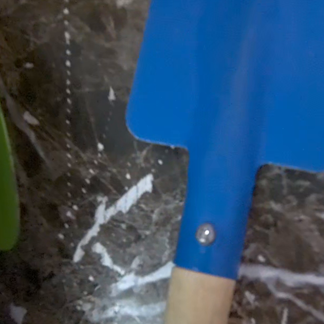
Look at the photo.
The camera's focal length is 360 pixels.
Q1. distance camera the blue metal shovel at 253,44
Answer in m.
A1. 0.101

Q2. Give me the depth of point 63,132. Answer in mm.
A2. 126

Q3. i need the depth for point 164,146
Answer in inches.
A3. 4.5

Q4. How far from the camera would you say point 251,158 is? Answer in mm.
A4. 95

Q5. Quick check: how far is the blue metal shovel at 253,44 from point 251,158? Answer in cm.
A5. 2.9

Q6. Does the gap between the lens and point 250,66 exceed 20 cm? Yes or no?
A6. No

